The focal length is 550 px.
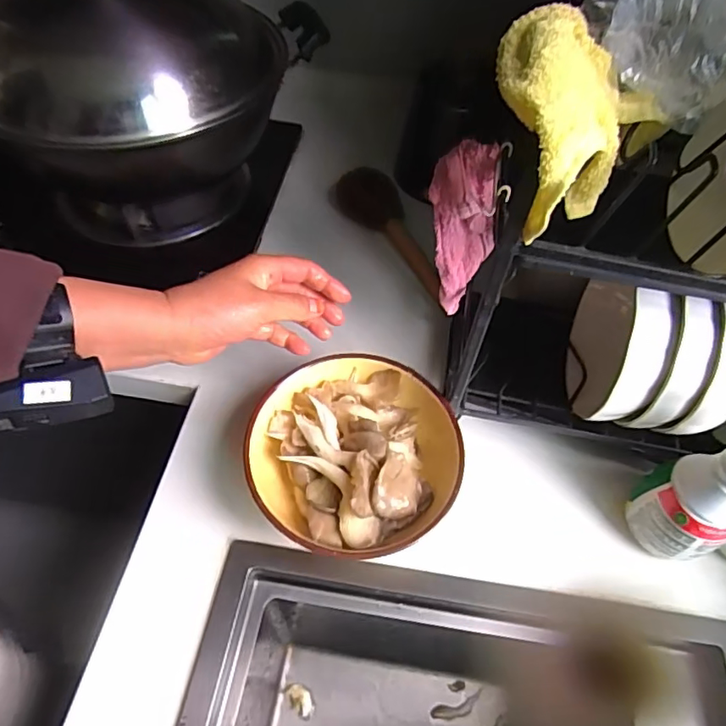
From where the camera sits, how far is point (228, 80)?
545 millimetres

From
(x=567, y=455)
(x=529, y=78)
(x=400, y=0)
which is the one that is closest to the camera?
(x=529, y=78)

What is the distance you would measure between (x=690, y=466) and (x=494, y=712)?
36.6 centimetres

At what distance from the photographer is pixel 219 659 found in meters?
0.45

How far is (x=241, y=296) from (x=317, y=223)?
1.303 feet

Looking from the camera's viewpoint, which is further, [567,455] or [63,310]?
[567,455]

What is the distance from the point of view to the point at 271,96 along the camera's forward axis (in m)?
0.57

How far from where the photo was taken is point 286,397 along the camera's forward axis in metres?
0.51

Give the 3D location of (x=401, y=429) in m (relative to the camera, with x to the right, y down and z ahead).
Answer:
(0.035, 0.060, 0.500)

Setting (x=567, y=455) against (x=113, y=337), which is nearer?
(x=113, y=337)

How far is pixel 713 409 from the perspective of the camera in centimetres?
44.2

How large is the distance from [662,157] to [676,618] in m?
0.39

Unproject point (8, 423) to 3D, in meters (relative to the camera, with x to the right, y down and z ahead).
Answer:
(-0.211, 0.036, 0.336)

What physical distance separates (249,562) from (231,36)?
53.8 cm

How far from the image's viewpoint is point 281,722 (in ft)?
1.99

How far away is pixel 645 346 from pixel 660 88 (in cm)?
19.5

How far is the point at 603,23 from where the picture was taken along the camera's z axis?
342mm

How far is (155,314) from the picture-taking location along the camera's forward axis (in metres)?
0.38

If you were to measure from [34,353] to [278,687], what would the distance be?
18.66 inches

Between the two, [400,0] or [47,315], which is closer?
[47,315]

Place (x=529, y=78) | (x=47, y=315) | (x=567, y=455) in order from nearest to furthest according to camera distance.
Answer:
(x=529, y=78), (x=47, y=315), (x=567, y=455)

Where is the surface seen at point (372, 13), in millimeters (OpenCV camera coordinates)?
(17, -632, 959)

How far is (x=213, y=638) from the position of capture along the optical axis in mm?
456
